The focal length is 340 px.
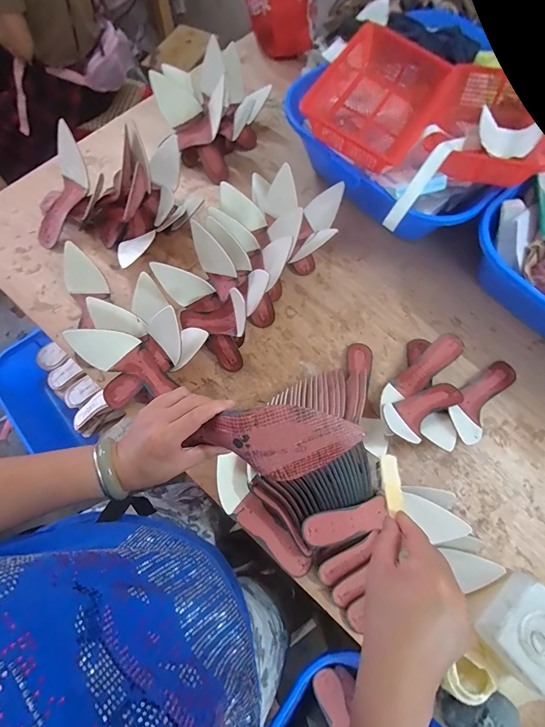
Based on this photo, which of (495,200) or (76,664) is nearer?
(76,664)

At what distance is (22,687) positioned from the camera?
0.521 ft

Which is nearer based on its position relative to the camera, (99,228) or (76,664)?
(76,664)

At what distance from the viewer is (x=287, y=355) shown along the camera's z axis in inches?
29.54

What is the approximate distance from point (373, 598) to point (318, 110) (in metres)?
0.823

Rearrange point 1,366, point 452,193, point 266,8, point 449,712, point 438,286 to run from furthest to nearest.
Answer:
point 1,366, point 266,8, point 438,286, point 452,193, point 449,712

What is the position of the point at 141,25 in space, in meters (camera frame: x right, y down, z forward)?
(-0.746, -1.921, 1.954)

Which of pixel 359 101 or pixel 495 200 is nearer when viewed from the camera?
pixel 495 200

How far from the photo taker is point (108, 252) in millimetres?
827

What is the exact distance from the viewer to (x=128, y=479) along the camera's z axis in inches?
14.31

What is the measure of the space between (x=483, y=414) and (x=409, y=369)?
0.173 meters

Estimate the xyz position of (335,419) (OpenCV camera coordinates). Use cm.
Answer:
(6.6, 5.9, 35.9)

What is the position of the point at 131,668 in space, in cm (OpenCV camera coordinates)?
(-8.3, 17.9, 20.2)

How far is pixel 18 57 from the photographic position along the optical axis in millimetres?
1087

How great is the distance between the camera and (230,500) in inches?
24.55

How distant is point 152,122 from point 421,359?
34.90 inches

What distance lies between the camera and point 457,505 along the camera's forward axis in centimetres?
66.0

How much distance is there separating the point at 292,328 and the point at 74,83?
1.195 metres

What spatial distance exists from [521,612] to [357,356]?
48.2cm

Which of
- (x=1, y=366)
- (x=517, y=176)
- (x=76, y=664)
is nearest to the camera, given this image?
(x=76, y=664)

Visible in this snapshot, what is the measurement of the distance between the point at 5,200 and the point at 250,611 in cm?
108.7

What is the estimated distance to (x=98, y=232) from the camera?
835mm

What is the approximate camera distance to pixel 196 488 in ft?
2.821
